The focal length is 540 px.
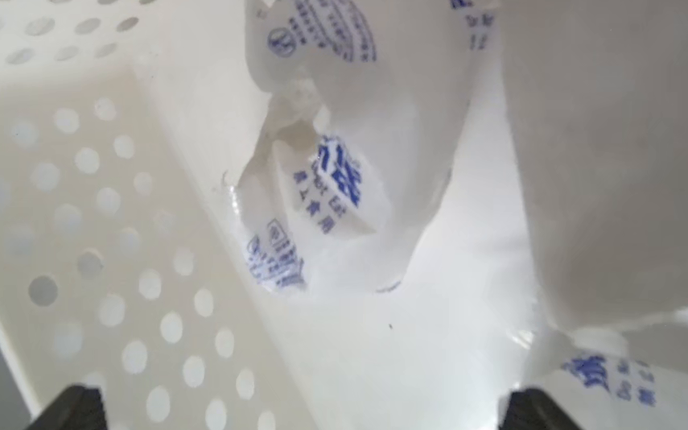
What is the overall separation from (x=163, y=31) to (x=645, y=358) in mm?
175

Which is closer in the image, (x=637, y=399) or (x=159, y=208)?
(x=637, y=399)

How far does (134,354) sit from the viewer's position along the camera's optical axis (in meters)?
0.17

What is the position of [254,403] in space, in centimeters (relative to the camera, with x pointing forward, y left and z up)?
(19.6, 3.1, -5.8)

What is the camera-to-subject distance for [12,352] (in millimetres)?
142

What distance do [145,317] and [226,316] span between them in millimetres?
32

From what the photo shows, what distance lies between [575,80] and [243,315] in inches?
5.56

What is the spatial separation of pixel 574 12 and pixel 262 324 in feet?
0.49

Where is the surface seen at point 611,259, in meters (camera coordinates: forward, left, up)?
(0.109, -0.049, -0.007)

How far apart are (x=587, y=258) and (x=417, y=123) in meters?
0.04

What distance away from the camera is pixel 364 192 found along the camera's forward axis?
121 millimetres

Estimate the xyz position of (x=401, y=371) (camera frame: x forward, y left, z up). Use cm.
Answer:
(19.3, -1.8, -4.6)

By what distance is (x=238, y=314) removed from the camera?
201 mm

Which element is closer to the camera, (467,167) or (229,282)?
(467,167)

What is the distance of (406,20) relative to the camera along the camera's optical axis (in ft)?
0.36

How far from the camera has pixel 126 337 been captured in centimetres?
16.6

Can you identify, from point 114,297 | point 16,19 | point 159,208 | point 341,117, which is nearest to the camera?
point 341,117

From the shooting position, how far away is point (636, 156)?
100 mm

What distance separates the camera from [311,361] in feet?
0.69

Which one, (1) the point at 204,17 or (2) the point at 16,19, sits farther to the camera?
(1) the point at 204,17

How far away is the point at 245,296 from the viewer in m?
0.20

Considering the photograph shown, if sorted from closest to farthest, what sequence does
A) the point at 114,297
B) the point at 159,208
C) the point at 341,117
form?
the point at 341,117 < the point at 114,297 < the point at 159,208
